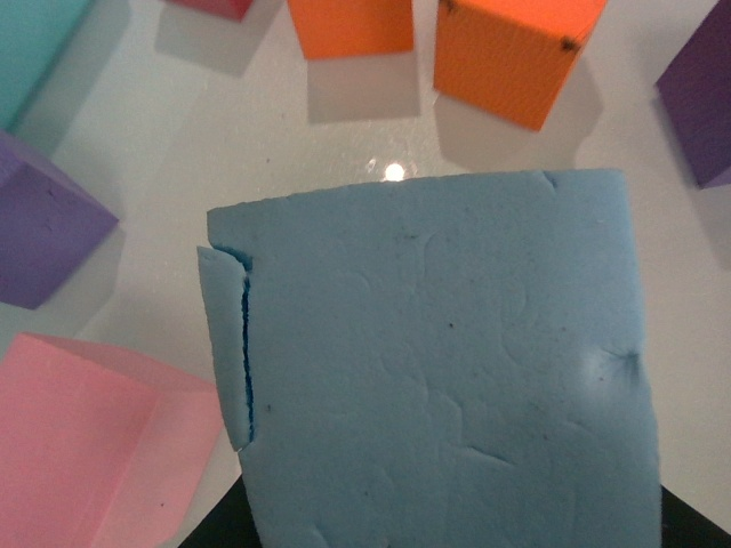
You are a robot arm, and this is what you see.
quick q: the surface at (402, 510) farther from cam than the surface at (620, 65)? Answer in JSON. -> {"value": false}
How far does the surface at (133, 328) lie from the point of view of this shot in cm? A rough figure will do. Answer in JSON. -> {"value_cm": 22}
If I drew a straight line from the surface at (692, 167) to the surface at (402, 510), how long would it be in cm? A rough figure will do. Answer in JSON. -> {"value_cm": 23}
